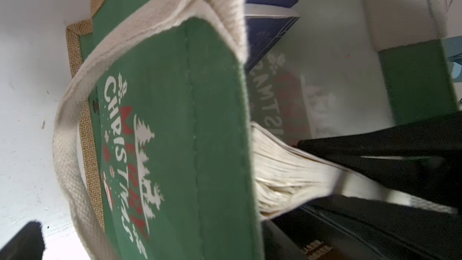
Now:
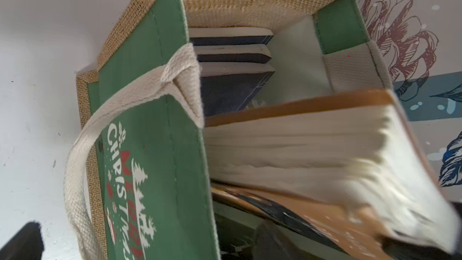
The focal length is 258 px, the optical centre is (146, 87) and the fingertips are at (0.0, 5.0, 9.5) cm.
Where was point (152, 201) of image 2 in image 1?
[158, 165]
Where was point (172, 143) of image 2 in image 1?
[192, 90]
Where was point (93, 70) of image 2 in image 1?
[85, 20]
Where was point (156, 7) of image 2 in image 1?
out of view
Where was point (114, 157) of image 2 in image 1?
[112, 115]
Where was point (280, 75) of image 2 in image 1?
[303, 23]
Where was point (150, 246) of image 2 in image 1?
[155, 216]
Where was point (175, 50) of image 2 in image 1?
out of view
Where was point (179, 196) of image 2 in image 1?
[199, 157]
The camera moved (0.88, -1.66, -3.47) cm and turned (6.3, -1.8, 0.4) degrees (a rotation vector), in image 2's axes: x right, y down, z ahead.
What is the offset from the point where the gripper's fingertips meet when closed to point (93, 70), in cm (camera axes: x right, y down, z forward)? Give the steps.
In image 1: (85, 20)
Lens distortion: small, but non-square pixels can throw off triangulation
Depth by eye ≈ 32.8 cm
Right of the camera ≈ -6.7 cm
Down from the camera ≈ -2.0 cm
Offset = (right, down, depth) - fingertips = (-6.7, -2.0, 32.8) - (0.0, 5.0, 9.5) = (-6.7, -7.0, 23.3) cm
Is that point where the fingertips would close? no
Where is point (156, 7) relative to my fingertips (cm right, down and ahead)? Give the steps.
In image 1: out of view, so can't triangulate
Depth by eye ≈ 14.5 cm
Right of the camera ≈ 0.6 cm
Down from the camera ≈ -4.2 cm
Offset = (right, down, depth) - fingertips = (0.6, -4.2, 14.5) - (0.0, 5.0, 9.5) = (0.6, -9.2, 5.0) cm
Is that point where the fingertips would close? no
